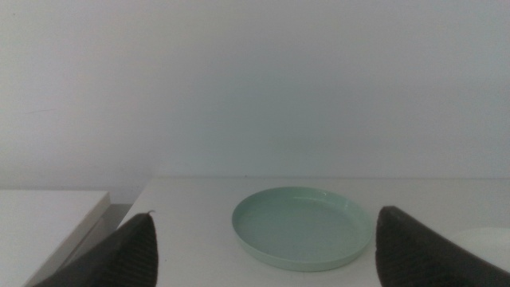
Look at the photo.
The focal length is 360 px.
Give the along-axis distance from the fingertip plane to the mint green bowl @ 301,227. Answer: Ignoring sideways offset, the mint green bowl @ 301,227 is ahead of the fingertips along the gripper's pointing direction by 326 mm.
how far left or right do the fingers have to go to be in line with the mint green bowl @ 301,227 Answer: The horizontal offset in the image from the tool tip to the mint green bowl @ 301,227 is 61 mm right.
